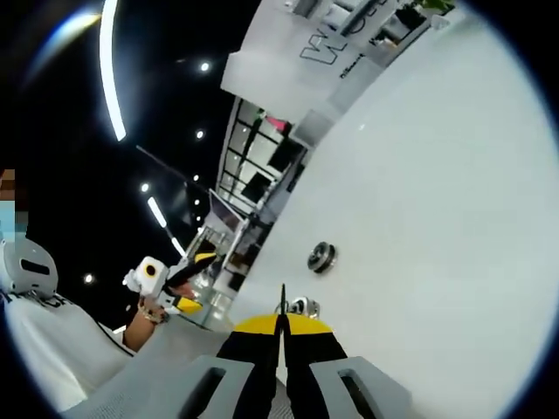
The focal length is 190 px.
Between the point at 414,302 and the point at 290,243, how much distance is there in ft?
1.145

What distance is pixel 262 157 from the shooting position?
4003mm

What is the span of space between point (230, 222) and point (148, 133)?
2.371 m

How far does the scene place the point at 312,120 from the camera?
164.6 cm

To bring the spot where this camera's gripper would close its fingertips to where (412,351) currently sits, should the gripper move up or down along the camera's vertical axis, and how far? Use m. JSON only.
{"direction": "down", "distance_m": 0.017}

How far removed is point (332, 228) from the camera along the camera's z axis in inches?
11.20

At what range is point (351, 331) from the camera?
0.130 meters

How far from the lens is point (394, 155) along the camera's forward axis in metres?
0.219

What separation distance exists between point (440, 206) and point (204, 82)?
3.320 meters

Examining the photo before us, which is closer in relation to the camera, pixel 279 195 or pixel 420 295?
pixel 420 295

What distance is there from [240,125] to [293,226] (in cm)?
376.0

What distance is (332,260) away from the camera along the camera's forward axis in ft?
0.718

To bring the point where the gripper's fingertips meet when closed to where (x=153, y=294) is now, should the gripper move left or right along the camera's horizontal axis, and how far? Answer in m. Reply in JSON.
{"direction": "left", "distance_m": 0.251}

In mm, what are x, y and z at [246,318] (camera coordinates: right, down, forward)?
(-83, 224, 391)

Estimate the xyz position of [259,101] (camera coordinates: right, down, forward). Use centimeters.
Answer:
(-32.2, -179.5, 227.7)

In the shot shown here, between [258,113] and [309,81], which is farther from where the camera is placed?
[258,113]

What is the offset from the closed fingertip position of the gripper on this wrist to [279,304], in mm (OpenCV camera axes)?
(-8, 74, 164)

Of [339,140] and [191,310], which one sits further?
[339,140]

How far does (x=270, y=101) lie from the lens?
2.238 m

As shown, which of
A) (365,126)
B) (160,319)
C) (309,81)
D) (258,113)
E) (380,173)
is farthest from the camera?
(258,113)

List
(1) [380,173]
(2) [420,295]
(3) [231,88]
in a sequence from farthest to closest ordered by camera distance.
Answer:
(3) [231,88] > (1) [380,173] > (2) [420,295]

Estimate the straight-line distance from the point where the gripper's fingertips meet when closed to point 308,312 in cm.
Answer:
6.8

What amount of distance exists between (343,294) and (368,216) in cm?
10.0

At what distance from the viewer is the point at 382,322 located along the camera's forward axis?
109 mm

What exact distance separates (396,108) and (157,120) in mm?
2982

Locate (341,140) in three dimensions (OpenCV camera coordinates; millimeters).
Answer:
(213, -296, 591)

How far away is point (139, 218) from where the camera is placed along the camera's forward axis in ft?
9.172
